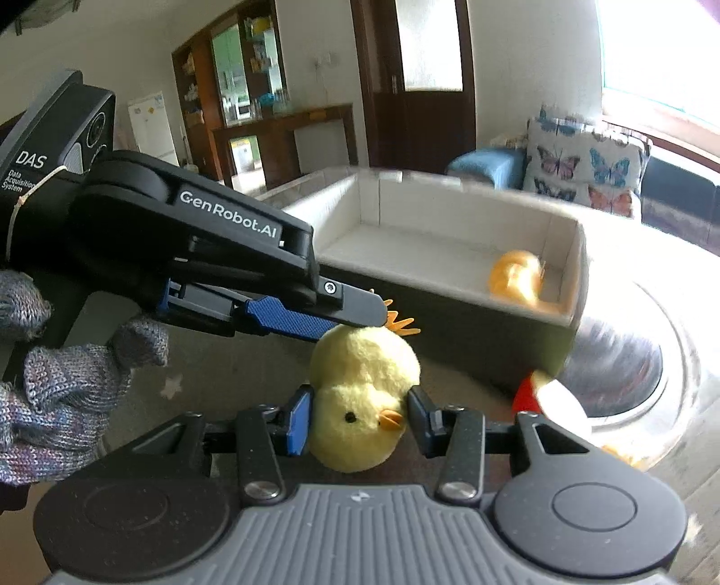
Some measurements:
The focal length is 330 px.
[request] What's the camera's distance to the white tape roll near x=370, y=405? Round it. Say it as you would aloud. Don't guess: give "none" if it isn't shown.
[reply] none
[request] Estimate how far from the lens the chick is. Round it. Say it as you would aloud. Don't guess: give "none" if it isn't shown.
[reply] Twelve centimetres.
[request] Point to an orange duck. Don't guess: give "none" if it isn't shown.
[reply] x=518, y=275
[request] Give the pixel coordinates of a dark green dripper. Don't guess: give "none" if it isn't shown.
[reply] none
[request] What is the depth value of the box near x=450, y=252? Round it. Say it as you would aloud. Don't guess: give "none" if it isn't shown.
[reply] Thirty-five centimetres.
